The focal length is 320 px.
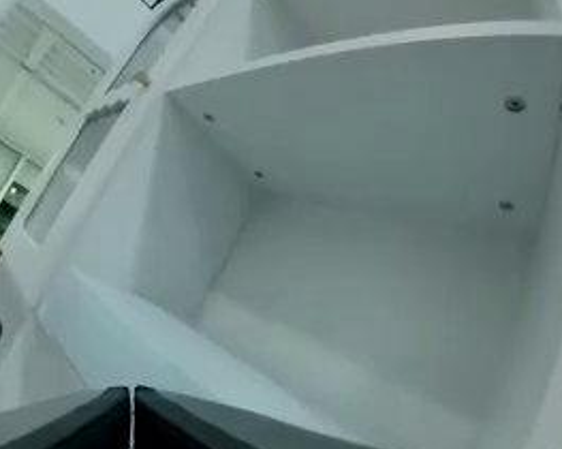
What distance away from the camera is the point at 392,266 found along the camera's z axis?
40.2cm

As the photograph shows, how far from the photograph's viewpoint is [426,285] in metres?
0.375

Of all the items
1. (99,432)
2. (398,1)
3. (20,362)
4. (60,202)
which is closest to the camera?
(99,432)

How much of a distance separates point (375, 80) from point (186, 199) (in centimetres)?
27.2

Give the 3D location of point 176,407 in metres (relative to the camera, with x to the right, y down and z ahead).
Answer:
(-0.028, 0.058, 0.090)

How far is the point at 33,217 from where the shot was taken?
1.314 feet

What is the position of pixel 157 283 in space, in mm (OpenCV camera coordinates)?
(-160, 81, 406)

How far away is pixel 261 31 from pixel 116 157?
1.080 feet

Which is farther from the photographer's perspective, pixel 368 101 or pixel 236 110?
pixel 236 110

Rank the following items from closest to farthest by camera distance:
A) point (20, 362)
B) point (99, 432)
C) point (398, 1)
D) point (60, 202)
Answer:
point (99, 432), point (20, 362), point (60, 202), point (398, 1)

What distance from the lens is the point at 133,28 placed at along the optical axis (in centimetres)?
155.2

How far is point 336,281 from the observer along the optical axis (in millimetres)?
423

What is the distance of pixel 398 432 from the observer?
0.308 metres

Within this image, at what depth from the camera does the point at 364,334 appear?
0.375 meters

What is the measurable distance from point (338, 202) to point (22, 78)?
310.1cm

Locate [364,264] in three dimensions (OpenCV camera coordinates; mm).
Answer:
(102, 47, 418)

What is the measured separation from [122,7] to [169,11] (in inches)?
54.94

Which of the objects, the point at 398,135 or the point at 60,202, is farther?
the point at 60,202

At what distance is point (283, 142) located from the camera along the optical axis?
38.6 cm

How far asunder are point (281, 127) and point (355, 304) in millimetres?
218

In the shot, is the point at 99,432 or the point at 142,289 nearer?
the point at 99,432

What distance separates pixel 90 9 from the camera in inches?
52.38

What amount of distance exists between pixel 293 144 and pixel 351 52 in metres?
0.152
